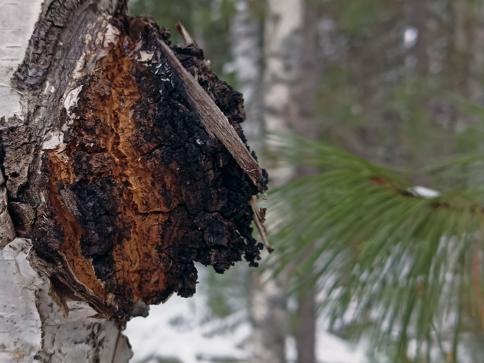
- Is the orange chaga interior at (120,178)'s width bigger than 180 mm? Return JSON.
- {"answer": false}
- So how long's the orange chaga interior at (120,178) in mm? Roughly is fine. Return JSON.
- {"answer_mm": 175}
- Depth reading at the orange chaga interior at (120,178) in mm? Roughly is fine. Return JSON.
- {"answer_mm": 466}
